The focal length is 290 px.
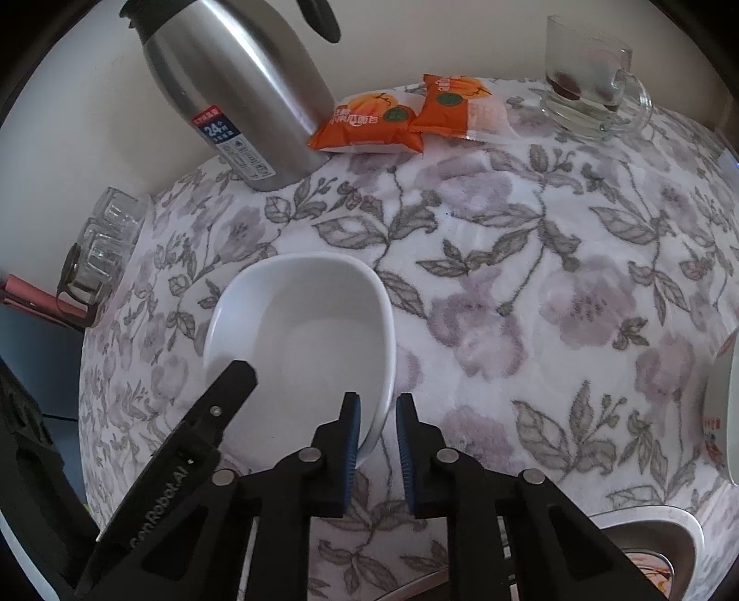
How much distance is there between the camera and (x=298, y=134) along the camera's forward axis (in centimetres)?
20.1

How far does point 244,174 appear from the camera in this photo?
9.16 inches

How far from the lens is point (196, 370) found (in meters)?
0.220

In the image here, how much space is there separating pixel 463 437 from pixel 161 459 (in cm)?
14.7

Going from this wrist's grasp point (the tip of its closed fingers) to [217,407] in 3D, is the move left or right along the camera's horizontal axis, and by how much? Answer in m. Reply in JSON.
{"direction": "left", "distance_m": 0.072}

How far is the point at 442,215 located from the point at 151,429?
13.86 inches

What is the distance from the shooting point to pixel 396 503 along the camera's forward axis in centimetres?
14.9

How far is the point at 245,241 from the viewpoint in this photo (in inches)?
9.48

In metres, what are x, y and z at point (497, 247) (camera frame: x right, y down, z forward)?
(0.081, -0.052, 0.170)

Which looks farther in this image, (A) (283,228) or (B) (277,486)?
(A) (283,228)

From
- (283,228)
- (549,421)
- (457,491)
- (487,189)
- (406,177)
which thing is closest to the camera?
(457,491)

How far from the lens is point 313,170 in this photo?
23.8 cm

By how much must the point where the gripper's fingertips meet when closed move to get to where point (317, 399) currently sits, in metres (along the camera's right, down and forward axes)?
(-0.037, 0.009, 0.040)

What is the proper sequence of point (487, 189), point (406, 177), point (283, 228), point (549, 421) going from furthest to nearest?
point (283, 228) > point (406, 177) > point (487, 189) > point (549, 421)

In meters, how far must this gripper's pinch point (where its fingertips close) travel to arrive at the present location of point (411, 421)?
0.033

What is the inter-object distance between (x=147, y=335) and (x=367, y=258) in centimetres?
28.5

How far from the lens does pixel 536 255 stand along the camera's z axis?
16.0 centimetres

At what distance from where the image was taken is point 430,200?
7.55 inches

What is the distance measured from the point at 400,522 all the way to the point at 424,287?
15.0 cm

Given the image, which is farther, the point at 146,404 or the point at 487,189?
the point at 146,404

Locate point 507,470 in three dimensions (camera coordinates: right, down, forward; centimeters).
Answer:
(7.7, 8.4, 13.6)

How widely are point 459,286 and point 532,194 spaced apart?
3.74 inches

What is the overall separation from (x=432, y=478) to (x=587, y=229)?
0.631ft

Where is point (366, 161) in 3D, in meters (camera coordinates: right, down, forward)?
(-0.007, -0.146, 0.222)

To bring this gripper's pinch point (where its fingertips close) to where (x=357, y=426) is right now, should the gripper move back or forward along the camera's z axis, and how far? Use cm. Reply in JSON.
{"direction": "back", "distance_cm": 3.1}

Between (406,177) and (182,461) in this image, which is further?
(406,177)

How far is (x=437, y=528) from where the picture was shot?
0.137 m
